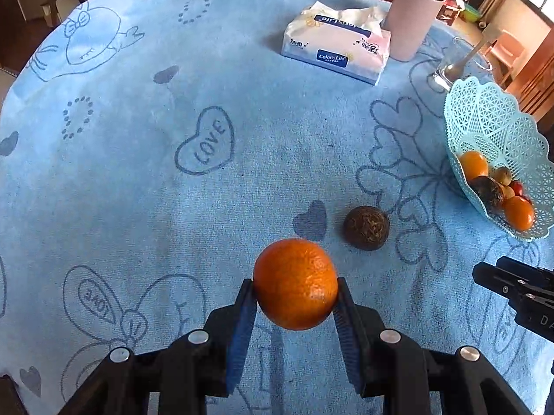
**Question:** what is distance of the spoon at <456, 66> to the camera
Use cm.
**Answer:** 30.1cm

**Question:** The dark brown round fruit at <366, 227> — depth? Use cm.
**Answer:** 21.8cm

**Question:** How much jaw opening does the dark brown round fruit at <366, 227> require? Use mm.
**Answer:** 40mm

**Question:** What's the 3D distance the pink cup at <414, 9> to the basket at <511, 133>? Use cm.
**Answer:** 22.1cm

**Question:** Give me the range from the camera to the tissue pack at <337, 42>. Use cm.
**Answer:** 26.5cm

